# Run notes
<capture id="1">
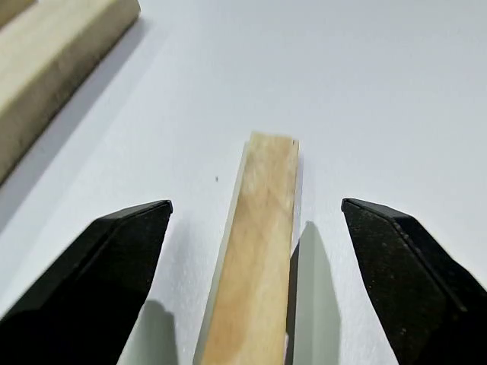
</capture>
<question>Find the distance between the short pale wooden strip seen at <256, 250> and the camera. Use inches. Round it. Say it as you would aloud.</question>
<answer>four inches</answer>
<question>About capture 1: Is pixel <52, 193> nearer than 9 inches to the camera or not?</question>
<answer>yes</answer>
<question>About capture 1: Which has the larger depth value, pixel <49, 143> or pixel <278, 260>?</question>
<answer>pixel <49, 143></answer>
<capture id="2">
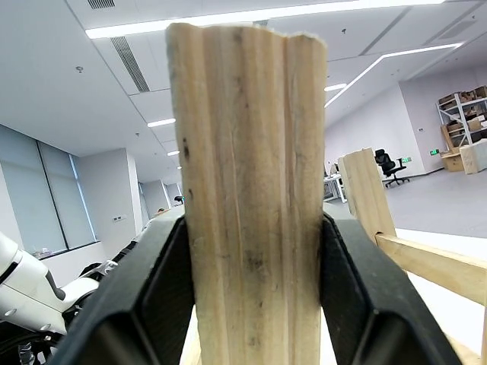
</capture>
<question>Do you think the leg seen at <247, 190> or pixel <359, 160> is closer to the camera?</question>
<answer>the leg seen at <247, 190></answer>
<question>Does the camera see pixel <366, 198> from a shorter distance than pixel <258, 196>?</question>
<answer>no</answer>
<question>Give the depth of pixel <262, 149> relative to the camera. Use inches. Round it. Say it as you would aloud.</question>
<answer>three inches</answer>
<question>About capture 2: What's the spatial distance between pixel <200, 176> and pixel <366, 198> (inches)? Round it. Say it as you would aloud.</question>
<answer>ten inches</answer>
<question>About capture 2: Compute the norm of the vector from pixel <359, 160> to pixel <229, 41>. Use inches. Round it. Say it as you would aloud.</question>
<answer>ten inches</answer>
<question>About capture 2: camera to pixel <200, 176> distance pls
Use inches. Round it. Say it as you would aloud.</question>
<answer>three inches</answer>
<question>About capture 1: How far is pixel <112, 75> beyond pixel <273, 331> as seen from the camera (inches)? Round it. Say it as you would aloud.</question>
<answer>three inches</answer>
